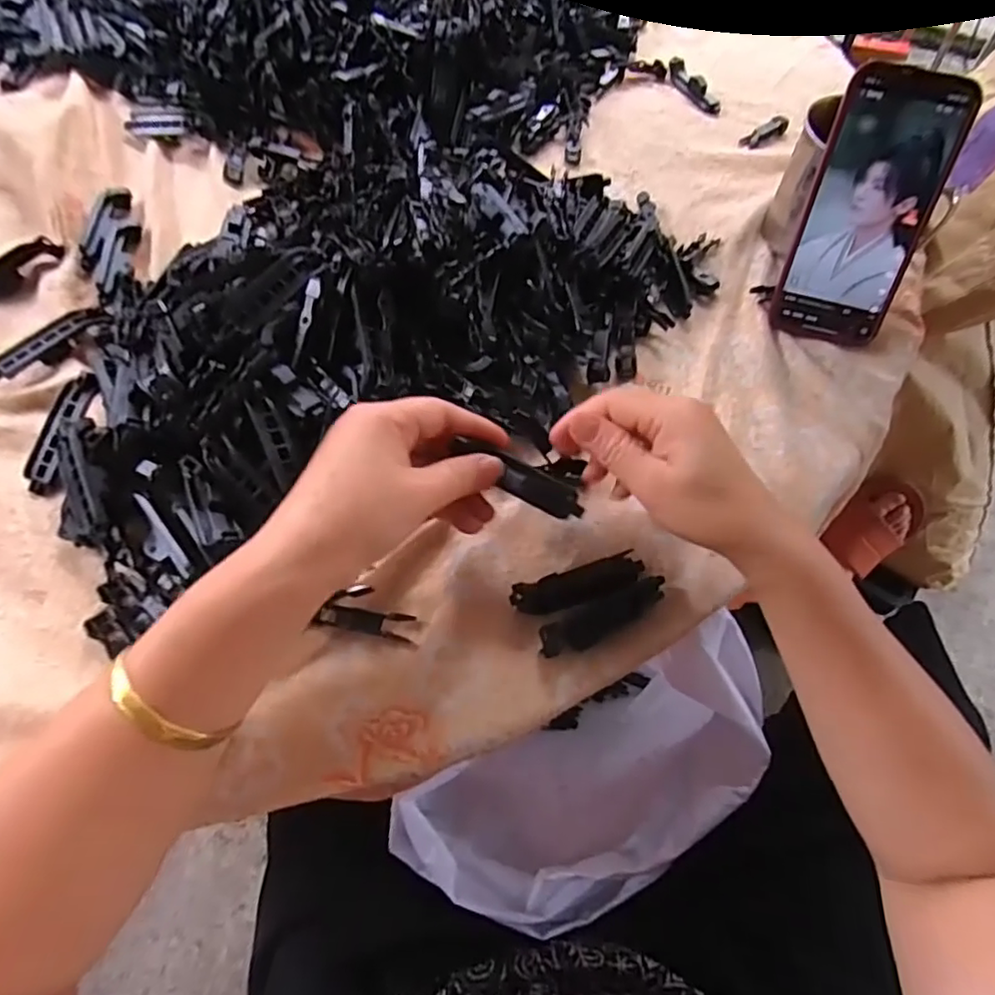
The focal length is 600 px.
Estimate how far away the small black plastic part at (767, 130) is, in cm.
53.3
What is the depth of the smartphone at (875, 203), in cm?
38.6
